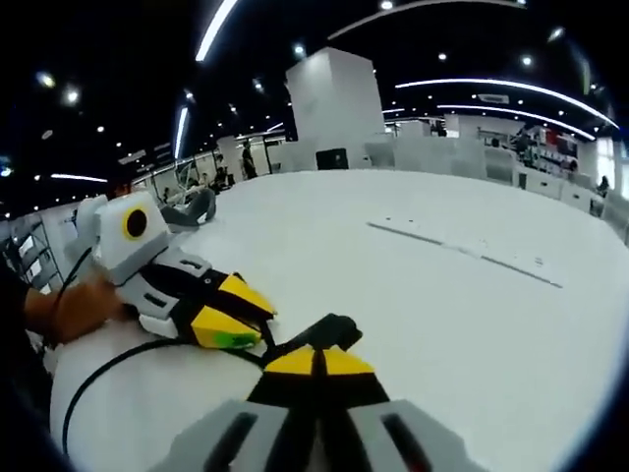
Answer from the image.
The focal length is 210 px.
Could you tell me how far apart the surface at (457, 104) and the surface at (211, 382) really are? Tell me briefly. Roughly 6.38 m in a straight line.
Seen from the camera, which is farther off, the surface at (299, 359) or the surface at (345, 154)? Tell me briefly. The farther one is the surface at (345, 154).
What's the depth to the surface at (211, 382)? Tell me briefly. I'd estimate 0.11 m.
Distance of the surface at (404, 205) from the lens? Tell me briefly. About 0.39 m.
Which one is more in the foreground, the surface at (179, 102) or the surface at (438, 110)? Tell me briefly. It looks like the surface at (179, 102) is nearer.
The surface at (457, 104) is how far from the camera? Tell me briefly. It's about 3.46 m away.
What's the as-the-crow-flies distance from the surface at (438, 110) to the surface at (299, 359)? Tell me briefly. They're about 6.70 m apart.
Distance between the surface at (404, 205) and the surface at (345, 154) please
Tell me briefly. Approximately 2.39 m.
